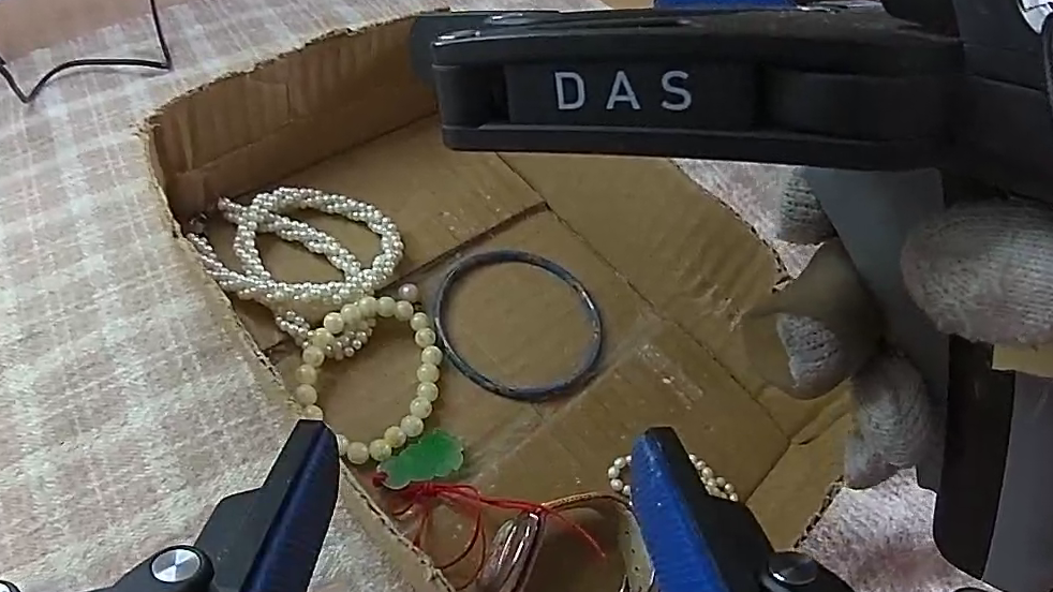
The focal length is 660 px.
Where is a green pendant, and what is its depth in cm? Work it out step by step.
Location: (430, 457)
Opposite edges: (381, 464), (464, 450)
Apparent size = sqrt((464 - 381)^2 + (464 - 450)^2) = 84 px
Physical size: about 3.0 cm
Depth = focal length * physical size / apparent size = 660 * 3.0 / 84 = 23.6 cm
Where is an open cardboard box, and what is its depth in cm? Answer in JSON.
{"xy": [703, 248], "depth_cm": 26.3}
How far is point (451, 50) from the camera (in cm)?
9.6
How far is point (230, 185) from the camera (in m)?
0.28
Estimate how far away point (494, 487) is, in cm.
22.5
